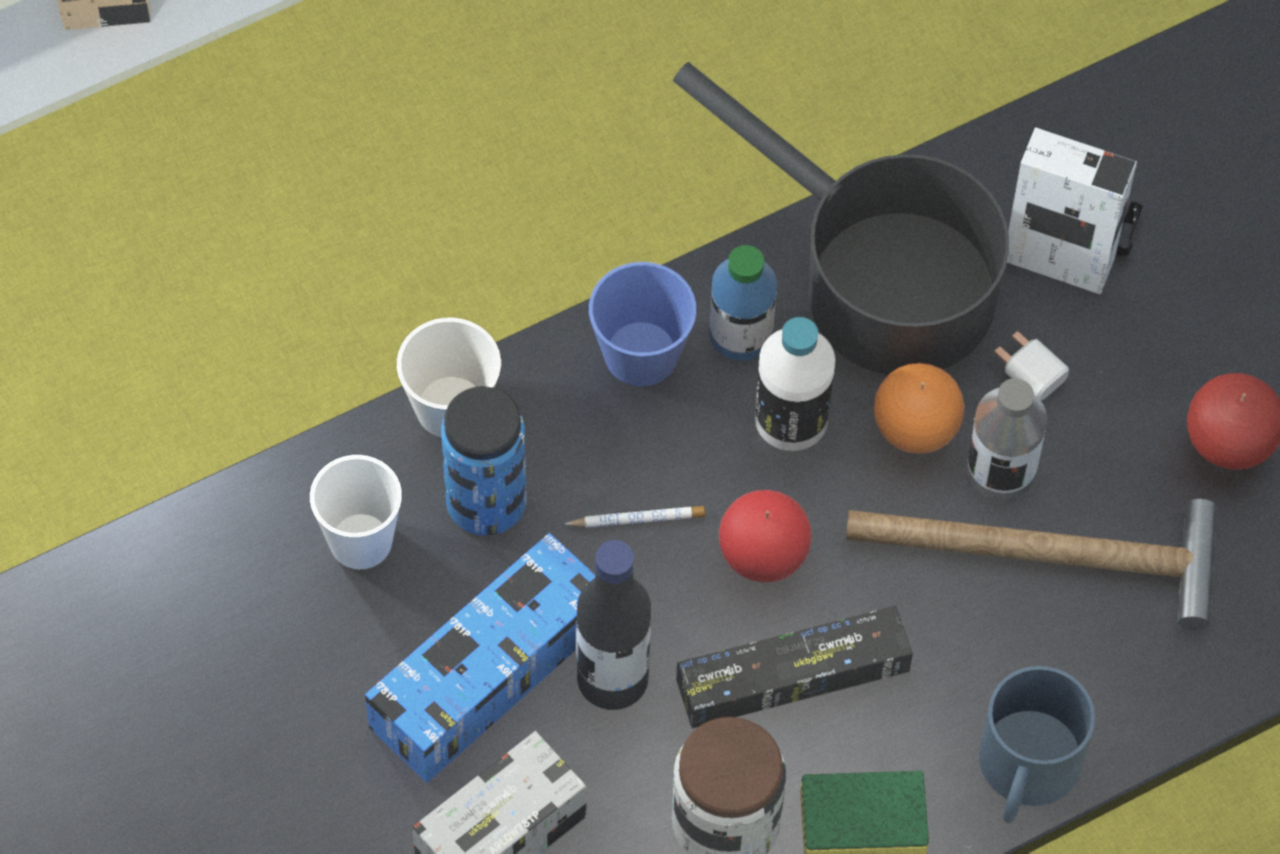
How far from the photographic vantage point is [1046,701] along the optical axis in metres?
3.353

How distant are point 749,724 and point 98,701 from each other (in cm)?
55.3

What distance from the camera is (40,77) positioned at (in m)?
4.560

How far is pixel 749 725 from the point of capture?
3.239 m

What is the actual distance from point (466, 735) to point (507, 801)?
0.314 ft

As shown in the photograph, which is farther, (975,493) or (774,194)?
(774,194)

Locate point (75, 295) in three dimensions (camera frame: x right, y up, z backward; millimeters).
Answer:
(-618, 144, -4450)

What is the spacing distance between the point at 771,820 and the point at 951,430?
0.402m

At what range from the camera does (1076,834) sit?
13.691ft

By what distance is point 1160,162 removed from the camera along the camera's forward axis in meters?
3.627

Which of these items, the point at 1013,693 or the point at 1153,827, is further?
the point at 1153,827

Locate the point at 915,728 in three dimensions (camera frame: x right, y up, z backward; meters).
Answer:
(0.228, -0.250, -3.371)

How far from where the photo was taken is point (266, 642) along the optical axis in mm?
3400

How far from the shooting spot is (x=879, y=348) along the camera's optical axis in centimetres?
348.4

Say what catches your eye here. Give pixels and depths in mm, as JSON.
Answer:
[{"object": "box", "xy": [481, 660], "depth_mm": 3320}]

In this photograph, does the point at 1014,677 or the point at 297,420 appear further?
the point at 297,420

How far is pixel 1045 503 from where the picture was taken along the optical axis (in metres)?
3.469

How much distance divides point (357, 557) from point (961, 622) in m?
0.510
